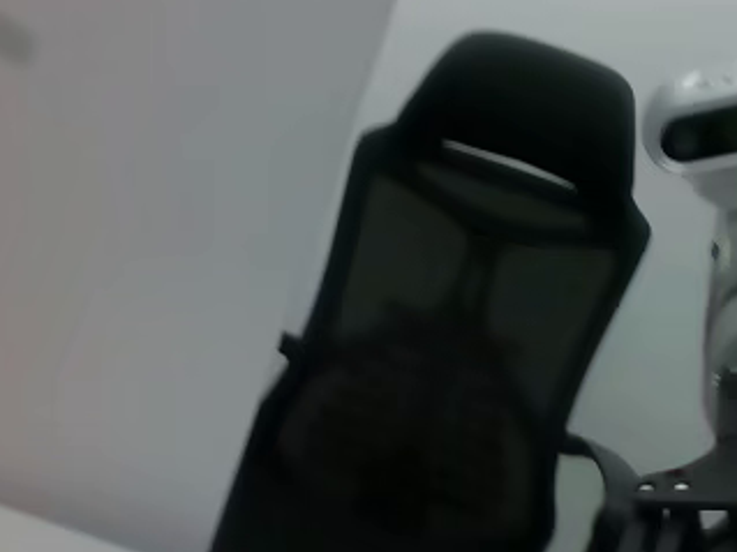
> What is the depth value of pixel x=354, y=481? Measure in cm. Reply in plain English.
That's 216 cm.
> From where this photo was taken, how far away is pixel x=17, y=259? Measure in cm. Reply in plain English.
The camera is 83 cm from pixel x=17, y=259.
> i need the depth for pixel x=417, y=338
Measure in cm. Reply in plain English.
Its depth is about 218 cm.
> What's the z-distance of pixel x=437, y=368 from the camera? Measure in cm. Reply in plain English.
It's 217 cm away.
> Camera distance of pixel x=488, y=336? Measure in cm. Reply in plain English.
Looks like 217 cm.
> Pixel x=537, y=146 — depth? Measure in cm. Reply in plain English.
Roughly 222 cm from the viewpoint.
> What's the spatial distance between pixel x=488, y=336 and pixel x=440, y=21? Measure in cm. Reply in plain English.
roughly 62 cm
